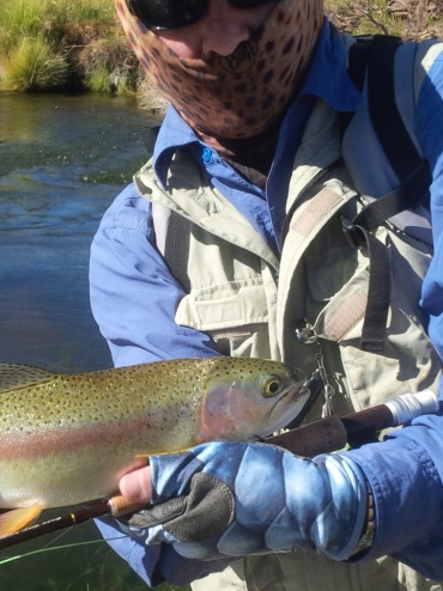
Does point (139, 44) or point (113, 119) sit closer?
point (139, 44)

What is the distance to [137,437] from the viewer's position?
264 centimetres

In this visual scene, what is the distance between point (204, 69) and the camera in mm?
2547

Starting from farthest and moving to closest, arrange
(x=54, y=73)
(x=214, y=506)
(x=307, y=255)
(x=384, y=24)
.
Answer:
(x=54, y=73) → (x=384, y=24) → (x=307, y=255) → (x=214, y=506)

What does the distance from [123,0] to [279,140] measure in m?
0.64

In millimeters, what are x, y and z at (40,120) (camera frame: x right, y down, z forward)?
(-3508, -3387, 16896)

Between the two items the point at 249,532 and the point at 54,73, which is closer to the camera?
the point at 249,532

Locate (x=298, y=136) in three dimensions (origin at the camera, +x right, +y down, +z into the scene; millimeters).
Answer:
(217, -451, 2552)

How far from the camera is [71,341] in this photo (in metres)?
7.89

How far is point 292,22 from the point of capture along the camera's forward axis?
2.55 m

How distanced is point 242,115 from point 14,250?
786cm

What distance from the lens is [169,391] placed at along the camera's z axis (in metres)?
2.67

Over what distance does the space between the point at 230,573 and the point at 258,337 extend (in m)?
0.70

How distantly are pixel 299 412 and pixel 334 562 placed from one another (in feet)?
1.56

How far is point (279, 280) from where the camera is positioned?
2.45 meters

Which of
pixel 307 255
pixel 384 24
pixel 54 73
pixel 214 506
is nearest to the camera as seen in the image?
pixel 214 506

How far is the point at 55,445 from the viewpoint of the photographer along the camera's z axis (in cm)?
265

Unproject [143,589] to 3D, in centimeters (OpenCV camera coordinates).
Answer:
(-45, 168, 496)

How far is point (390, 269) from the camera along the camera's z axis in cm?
234

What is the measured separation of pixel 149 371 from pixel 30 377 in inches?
18.4

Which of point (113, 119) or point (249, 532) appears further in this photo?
point (113, 119)

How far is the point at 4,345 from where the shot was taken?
25.5 feet

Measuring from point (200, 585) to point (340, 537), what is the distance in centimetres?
87
